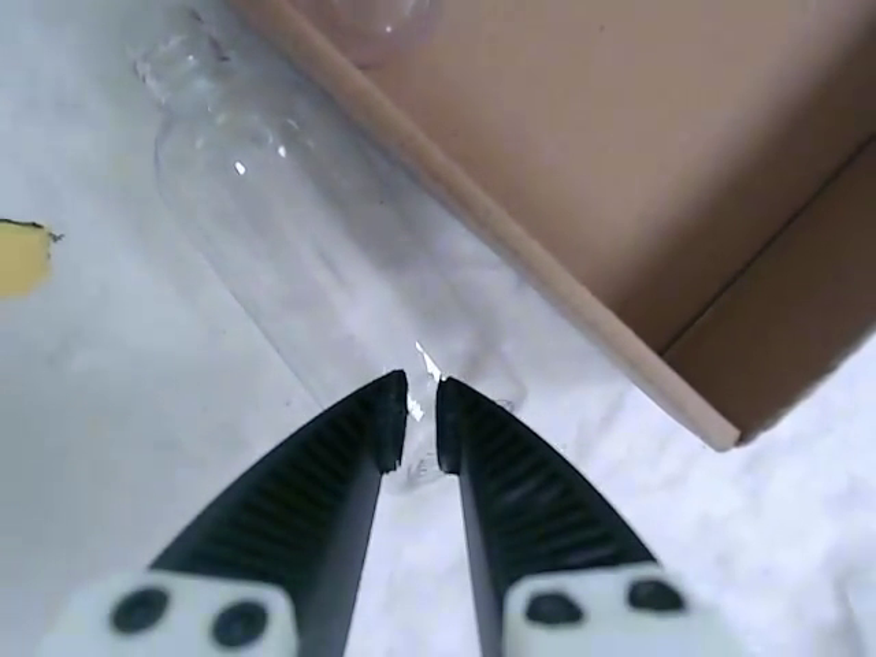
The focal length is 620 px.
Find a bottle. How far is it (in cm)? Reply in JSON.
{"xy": [268, 184], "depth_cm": 16.5}
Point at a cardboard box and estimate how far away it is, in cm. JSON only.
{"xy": [667, 158], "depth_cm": 16.8}
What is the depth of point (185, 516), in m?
0.175
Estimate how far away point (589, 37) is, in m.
0.163
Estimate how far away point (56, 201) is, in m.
0.164
